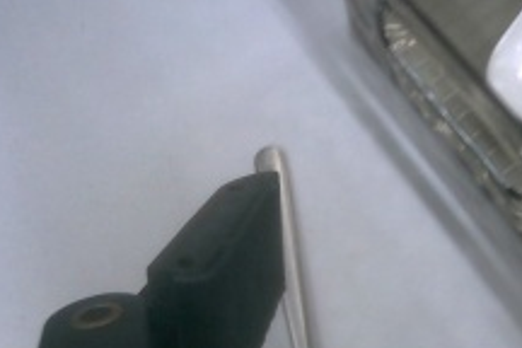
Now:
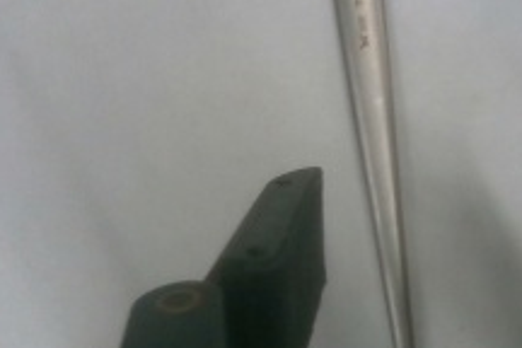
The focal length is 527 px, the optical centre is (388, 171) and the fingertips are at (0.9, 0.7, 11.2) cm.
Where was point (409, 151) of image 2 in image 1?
[313, 293]
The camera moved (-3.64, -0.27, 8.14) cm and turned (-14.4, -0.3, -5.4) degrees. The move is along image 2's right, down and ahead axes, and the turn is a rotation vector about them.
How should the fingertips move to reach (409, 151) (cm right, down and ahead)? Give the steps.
Same point in image 1: (313, 293)
Lens distortion: small
Corrected for the turn = (313, 293) rotated by (14.4, 0.3, 5.4) degrees = (313, 151)
Shift in x = 313 - 409 = -96 px
Pixels from centre = 313 - 388 = -75 px
Depth = (focal length × move right - pixels from centre × move ahead) / shift = (527 × (-3.64) - (-75) × 8.14) / (-96) = (-1918.28 - (-610.5)) / (-96) = -1307.78 / (-96) = 13.6 cm
Right of the camera = (x - centre x) × depth / focal length = (409 - 388) × 13.6 / 527 = 0.5 cm
Down from the camera = (y - centre y) × depth / focal length = (151 - 171) × 13.6 / 527 = -0.5 cm
From the fingertips = (right, down, depth) - fingertips = (0.5, -0.5, 13.6) - (0.9, 0.7, 11.2) = (-0.4, -1.2, 2.4) cm
Would the fingertips close on that exact spot? no
